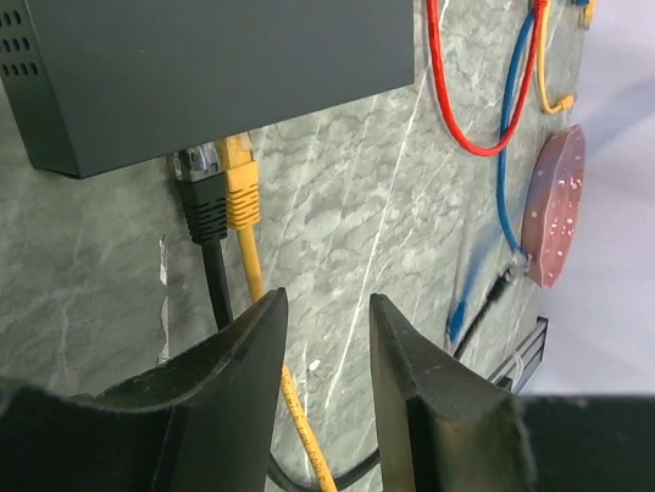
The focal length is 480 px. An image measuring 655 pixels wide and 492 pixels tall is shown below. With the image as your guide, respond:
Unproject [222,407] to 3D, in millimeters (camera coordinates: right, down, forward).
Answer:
(-17, 26, 77)

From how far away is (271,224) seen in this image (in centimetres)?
19.9

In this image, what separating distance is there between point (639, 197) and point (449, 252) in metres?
0.412

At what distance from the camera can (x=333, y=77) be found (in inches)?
6.78

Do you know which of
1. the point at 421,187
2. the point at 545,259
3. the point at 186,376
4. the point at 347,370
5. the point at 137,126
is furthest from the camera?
the point at 545,259

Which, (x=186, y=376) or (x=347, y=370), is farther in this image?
(x=347, y=370)

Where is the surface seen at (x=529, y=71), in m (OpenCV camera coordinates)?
(0.177, -0.152, 0.408)

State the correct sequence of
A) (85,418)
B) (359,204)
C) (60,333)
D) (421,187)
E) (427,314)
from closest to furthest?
(85,418) < (60,333) < (359,204) < (421,187) < (427,314)

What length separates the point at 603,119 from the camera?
0.619 m

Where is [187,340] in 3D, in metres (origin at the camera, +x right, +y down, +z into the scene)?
(-0.051, 0.034, 0.175)

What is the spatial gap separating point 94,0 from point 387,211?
0.622 ft

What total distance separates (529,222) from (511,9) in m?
0.221

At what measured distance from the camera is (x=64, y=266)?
0.136 metres

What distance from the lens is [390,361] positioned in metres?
0.091

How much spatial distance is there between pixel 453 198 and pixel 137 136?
26.3 cm

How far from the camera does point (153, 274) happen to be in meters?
0.159

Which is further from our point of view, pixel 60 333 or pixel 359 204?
pixel 359 204

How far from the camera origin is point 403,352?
0.095 metres

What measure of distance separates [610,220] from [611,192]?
1.50 inches

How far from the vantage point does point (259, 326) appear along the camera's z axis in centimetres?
11.1

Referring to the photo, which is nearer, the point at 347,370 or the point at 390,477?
the point at 390,477

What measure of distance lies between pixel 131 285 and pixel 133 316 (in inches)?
0.43

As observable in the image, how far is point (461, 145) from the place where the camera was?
0.333 meters
